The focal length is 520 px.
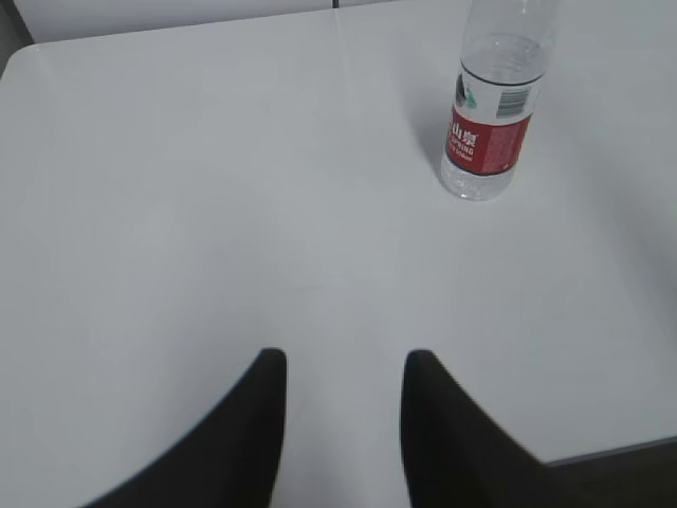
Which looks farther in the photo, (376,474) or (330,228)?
(330,228)

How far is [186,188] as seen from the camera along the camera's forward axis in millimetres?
411

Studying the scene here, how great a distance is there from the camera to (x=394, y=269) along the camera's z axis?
0.352 m

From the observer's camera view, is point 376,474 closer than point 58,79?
Yes

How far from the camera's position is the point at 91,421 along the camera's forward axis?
0.293 meters

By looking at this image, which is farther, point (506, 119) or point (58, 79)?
point (58, 79)

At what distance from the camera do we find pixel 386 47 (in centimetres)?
54.0

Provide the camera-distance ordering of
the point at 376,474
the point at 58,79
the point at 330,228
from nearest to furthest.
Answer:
the point at 376,474 < the point at 330,228 < the point at 58,79

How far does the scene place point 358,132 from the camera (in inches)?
17.67

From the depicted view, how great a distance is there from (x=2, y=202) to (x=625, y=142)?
0.498 meters

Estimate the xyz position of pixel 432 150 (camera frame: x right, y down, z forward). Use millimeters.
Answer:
(75, -74, 431)

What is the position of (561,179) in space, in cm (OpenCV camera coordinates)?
(16.8, -4.6, 40.1)

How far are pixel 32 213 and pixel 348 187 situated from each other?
0.243m

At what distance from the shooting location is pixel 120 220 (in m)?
0.392

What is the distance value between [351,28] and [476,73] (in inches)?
10.82

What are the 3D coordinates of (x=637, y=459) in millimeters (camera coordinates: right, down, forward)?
(157, 117, 278)

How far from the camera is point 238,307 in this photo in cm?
33.7

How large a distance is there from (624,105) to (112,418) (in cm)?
46.4

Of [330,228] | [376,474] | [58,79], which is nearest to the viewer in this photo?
[376,474]

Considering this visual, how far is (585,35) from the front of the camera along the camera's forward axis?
537 mm

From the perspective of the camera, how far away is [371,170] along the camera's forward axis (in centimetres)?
41.6

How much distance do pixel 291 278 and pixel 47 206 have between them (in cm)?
20.7

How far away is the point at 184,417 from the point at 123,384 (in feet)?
0.139
